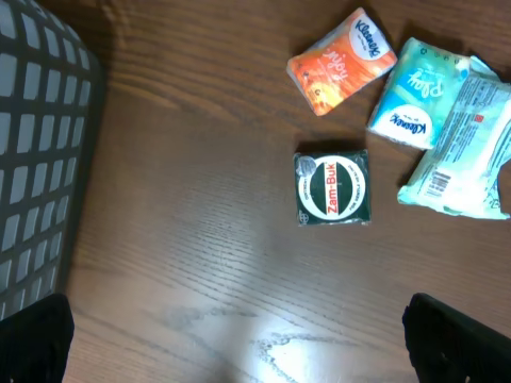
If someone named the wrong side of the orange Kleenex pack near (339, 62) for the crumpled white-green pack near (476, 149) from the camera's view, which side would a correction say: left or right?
Right.
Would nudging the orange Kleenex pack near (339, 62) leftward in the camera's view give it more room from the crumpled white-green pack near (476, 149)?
Yes.
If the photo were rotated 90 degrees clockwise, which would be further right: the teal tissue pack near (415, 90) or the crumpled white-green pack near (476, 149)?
The teal tissue pack.
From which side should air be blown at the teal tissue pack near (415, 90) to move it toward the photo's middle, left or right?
Right.
